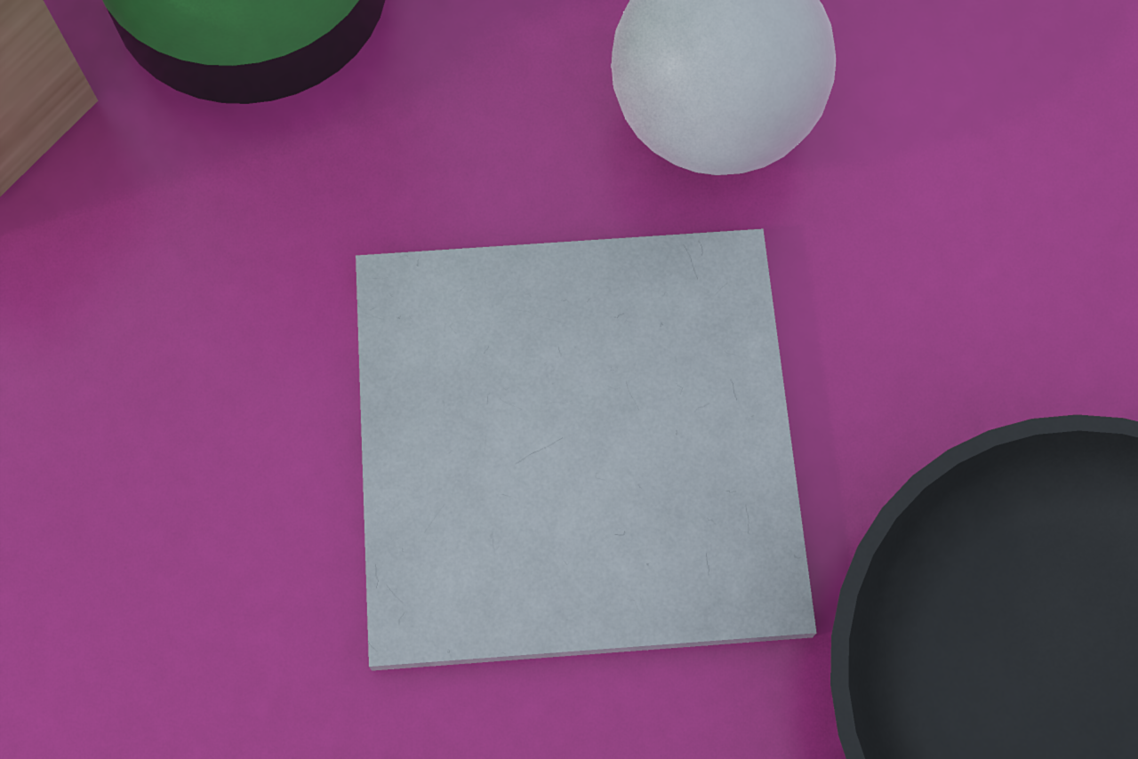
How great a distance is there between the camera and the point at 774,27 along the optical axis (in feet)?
0.90

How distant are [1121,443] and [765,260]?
74 millimetres

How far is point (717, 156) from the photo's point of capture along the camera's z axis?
285 mm

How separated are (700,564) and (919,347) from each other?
63 millimetres

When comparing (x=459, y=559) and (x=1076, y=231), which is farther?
(x=1076, y=231)

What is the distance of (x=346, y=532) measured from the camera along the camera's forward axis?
0.28 m

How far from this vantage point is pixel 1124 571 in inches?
10.96

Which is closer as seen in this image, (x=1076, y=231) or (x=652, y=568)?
(x=652, y=568)

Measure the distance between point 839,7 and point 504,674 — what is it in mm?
156

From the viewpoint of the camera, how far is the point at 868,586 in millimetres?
263

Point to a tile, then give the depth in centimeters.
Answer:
(576,451), 28.5 centimeters

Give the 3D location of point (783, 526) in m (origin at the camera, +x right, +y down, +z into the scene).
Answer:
(0.039, 0.027, 0.280)

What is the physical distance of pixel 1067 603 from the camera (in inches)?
10.88

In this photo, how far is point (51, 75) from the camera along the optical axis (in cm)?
29.5

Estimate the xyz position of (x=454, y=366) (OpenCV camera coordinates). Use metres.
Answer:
(-0.022, -0.002, 0.290)

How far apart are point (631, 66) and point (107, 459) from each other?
0.403 ft

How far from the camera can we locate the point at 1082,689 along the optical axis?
27.1 centimetres
